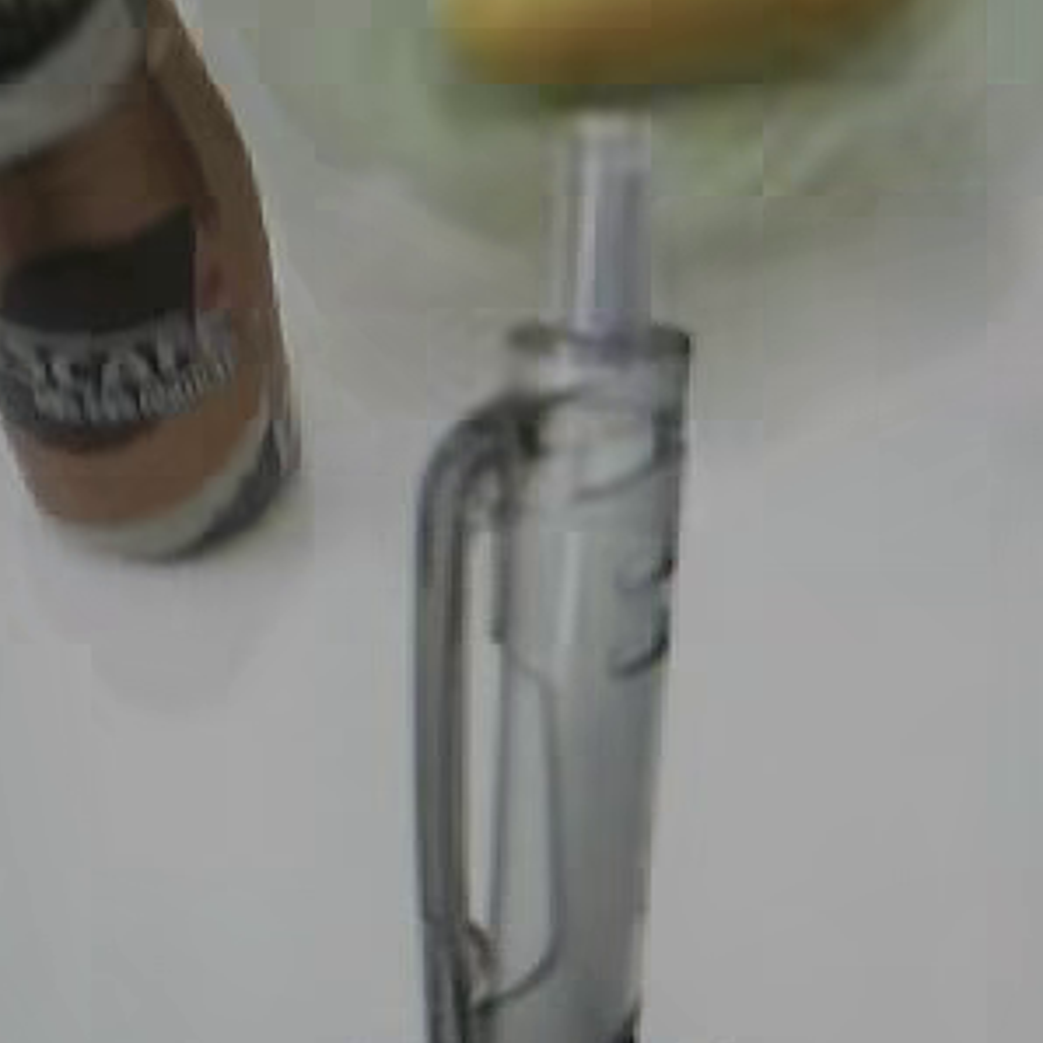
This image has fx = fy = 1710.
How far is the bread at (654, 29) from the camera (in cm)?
40.7
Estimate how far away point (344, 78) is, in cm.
41.7
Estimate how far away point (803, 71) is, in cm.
42.3
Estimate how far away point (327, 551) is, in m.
0.363
